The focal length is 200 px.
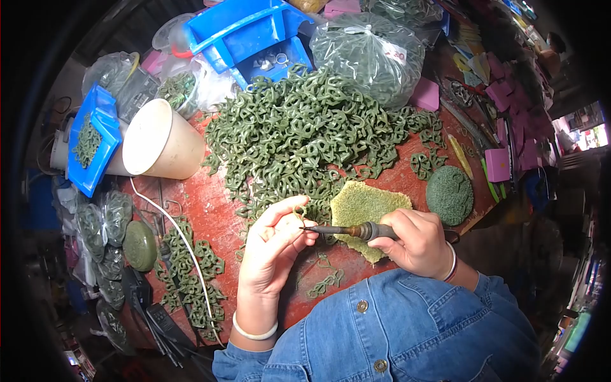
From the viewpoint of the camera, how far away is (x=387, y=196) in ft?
0.85

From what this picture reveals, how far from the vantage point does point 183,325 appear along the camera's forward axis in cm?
28.5

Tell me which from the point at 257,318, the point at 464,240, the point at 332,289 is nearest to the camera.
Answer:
the point at 257,318

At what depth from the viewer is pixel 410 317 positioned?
0.17m

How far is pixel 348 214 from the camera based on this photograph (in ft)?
0.84

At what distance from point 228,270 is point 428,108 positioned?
0.47m

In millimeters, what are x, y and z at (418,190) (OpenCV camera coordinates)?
(176, -16, 302)

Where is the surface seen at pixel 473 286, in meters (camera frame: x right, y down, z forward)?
(0.270, 0.147, 0.227)

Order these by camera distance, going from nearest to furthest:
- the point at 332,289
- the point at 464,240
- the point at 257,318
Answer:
the point at 257,318 → the point at 332,289 → the point at 464,240

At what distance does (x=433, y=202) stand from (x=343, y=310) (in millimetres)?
221

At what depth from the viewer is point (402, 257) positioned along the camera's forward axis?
219 millimetres

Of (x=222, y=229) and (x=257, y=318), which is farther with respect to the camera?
(x=222, y=229)

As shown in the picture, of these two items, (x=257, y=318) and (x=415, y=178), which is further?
(x=415, y=178)

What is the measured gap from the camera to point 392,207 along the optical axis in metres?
0.26

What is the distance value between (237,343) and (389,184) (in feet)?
1.18

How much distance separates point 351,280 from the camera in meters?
0.29

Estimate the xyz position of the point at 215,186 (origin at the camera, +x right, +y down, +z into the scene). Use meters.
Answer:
(-0.169, -0.024, 0.305)

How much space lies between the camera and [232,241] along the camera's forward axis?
0.981 feet

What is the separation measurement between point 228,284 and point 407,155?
0.38 m

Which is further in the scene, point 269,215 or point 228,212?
point 228,212

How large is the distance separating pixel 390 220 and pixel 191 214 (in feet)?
1.05

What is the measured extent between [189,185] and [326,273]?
286 mm

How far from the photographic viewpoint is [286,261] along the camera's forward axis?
25.8 cm
